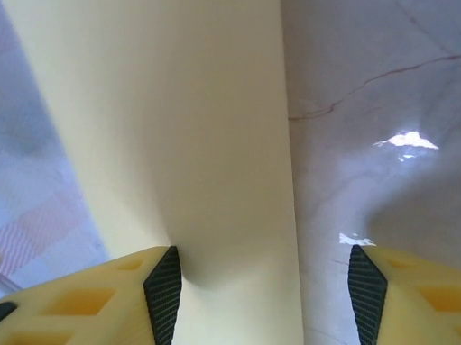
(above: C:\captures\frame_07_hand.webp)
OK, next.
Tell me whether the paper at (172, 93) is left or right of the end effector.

Left

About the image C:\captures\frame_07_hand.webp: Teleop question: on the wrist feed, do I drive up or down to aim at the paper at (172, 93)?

Up

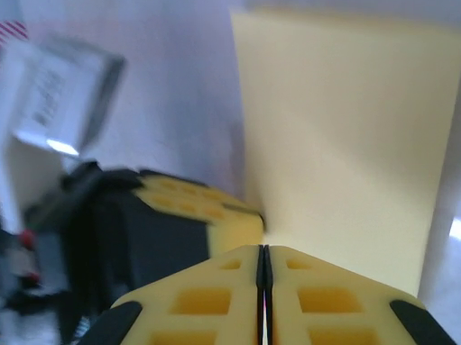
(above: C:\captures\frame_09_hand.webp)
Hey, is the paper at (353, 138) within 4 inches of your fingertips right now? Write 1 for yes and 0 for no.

1

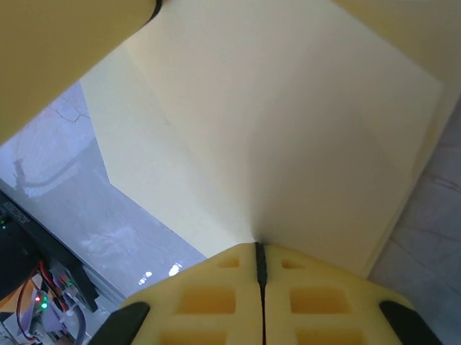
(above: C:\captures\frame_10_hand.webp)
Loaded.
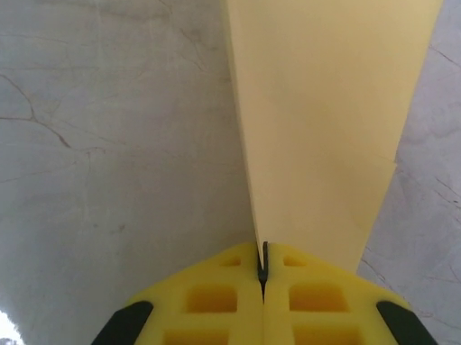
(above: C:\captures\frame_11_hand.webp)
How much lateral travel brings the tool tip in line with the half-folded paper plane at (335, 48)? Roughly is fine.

1 inch right

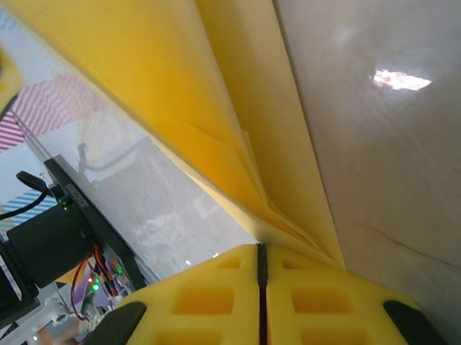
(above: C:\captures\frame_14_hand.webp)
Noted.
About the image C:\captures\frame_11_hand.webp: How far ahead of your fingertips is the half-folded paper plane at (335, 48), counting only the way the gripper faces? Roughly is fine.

2 inches

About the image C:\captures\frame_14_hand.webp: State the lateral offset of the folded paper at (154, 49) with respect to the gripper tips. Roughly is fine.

1 inch left

